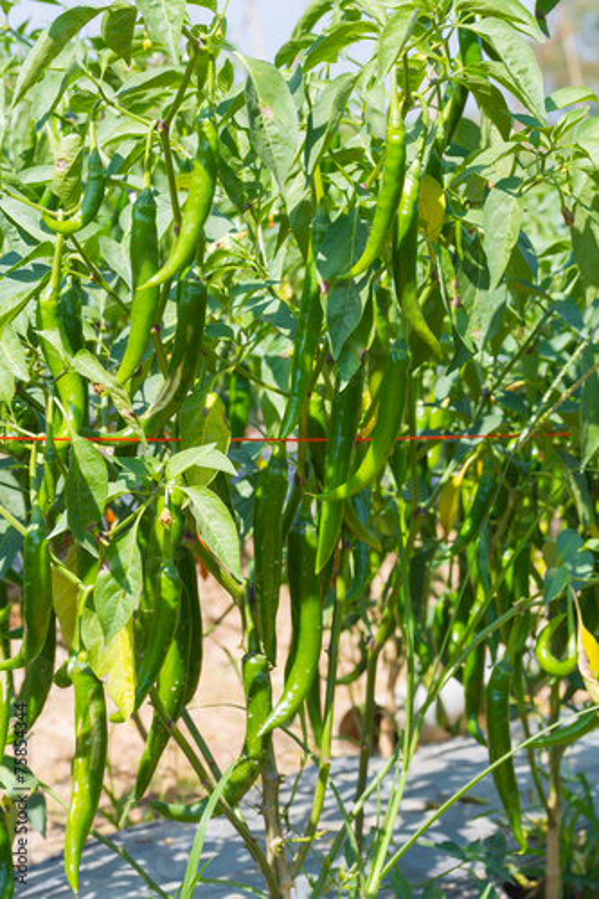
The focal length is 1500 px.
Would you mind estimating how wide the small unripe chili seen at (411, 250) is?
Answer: 13 millimetres
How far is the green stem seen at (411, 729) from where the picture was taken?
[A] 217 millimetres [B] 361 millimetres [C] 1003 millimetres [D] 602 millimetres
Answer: C
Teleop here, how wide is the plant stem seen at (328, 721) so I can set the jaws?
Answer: 5 millimetres
